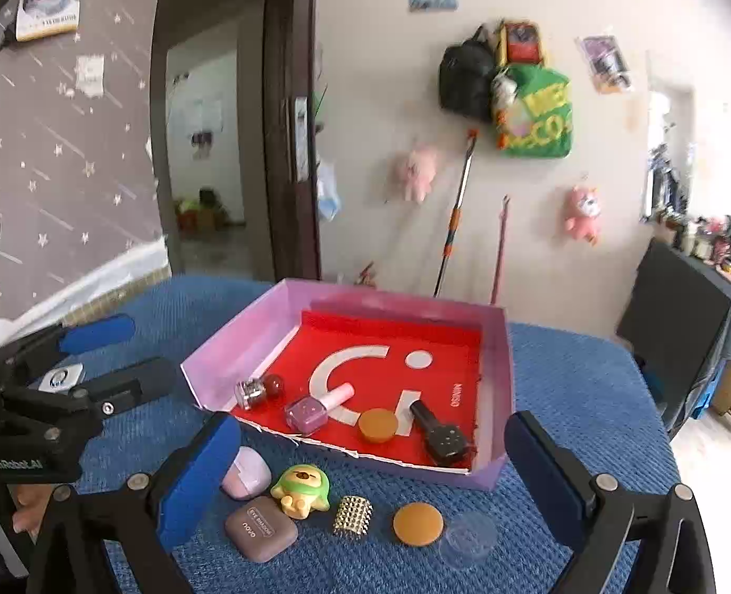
What is the true 3D distance from the orange disc at pixel [417, 523] to the black nail polish at pixel [436, 431]?
=> 93 millimeters
Depth estimate for the studded gold cylinder at pixel [352, 515], please.
=> 196 millimeters
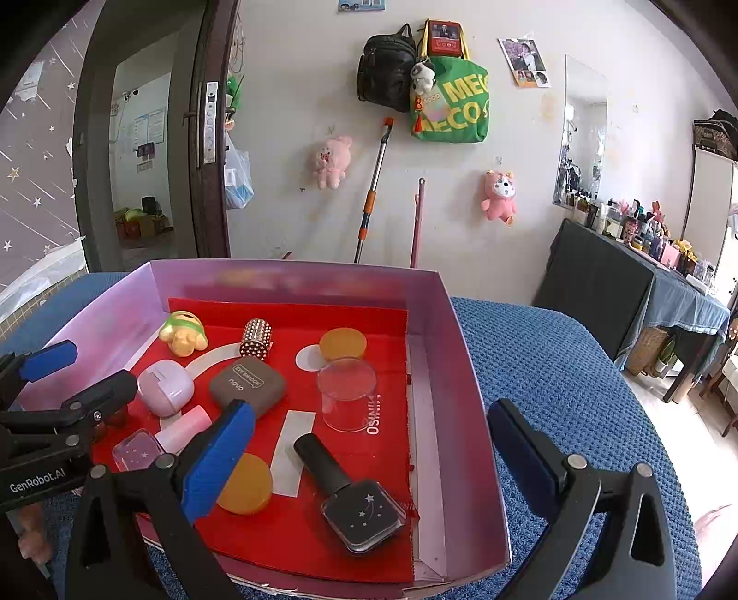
What is the true 3D distance from the spot at [198, 382] to the black polish bottle at pixel [355, 503]?
=> 163 millimeters
Depth estimate for the black polish bottle at pixel [355, 503], please.
=> 116 millimeters
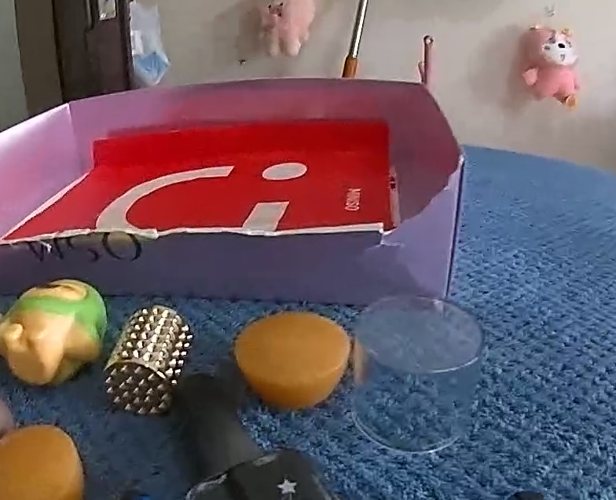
What is the true 3D distance from the spot at [286, 374] to the spot at [559, 430]?
=> 93 millimeters
Depth estimate for the spot at [316, 103], please.
=> 374 millimeters
